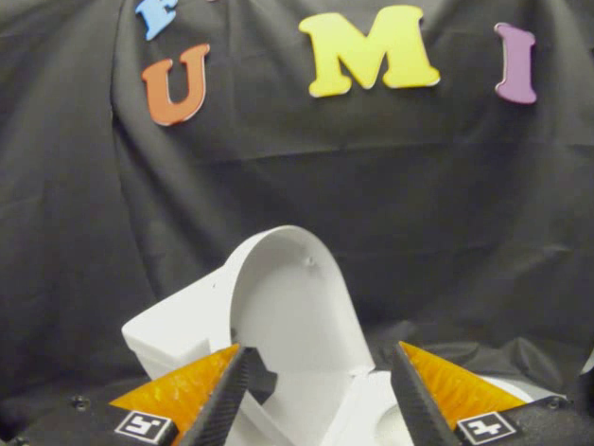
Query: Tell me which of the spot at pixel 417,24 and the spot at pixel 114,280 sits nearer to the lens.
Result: The spot at pixel 417,24.
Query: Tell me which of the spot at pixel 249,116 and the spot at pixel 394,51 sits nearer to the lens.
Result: The spot at pixel 394,51.
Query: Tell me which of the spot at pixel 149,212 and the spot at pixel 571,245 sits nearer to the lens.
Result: The spot at pixel 571,245.
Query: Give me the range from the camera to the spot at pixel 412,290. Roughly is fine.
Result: 106 cm.
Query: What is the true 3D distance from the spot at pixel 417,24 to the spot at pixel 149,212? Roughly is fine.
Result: 126 cm.
